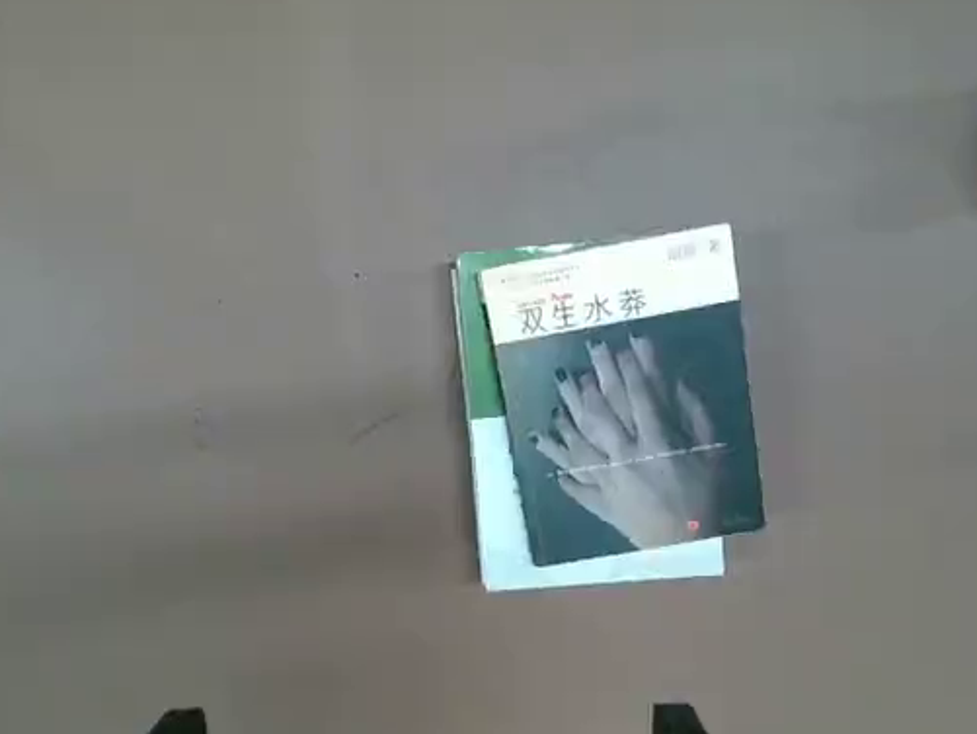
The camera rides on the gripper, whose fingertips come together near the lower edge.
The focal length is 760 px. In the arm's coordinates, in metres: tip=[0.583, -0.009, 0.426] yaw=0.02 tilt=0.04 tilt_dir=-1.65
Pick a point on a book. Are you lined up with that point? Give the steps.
Book: pixel (621, 334)
Going straight down, the gripper lands at: (470, 436)
Error right in the picture ≈ 0.100 m
Error up in the picture ≈ 0.070 m
Picture right, in the arm's axes = (cos(yaw), sin(yaw)) = (cos(0.02), sin(0.02)) = (1.000, 0.020)
Picture up, in the arm's axes = (-sin(yaw), cos(yaw)) = (-0.020, 1.000)
Move = error right × picture right + error up × picture up = 0.100 × (1.000, 0.020) + 0.070 × (-0.020, 1.000) = (0.099, 0.072) m
Target = tip + move = (0.583, -0.009) + (0.099, 0.072) = (0.682, 0.063) m
Distance to move = √(0.099² + 0.072²) = 0.122 m
Lined up (within 0.02 m)? 0.122 ≥ 0.02, so no
